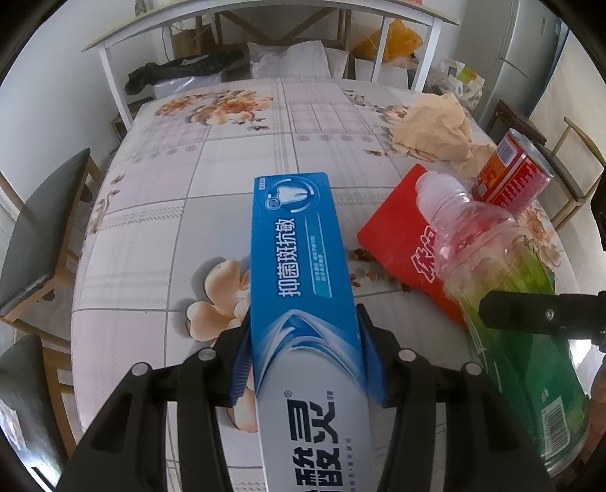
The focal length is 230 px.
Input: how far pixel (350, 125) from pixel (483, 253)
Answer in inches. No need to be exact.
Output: They're about 9 inches apart.
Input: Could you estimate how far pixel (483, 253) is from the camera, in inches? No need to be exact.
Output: The depth is 4 inches.
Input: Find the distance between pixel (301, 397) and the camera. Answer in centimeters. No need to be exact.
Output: Close to 8 centimeters.
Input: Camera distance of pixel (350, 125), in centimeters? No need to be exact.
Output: It's about 26 centimeters away.
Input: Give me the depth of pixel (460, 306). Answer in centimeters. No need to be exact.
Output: Estimated at 11 centimeters.
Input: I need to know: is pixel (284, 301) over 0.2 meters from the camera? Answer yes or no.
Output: no
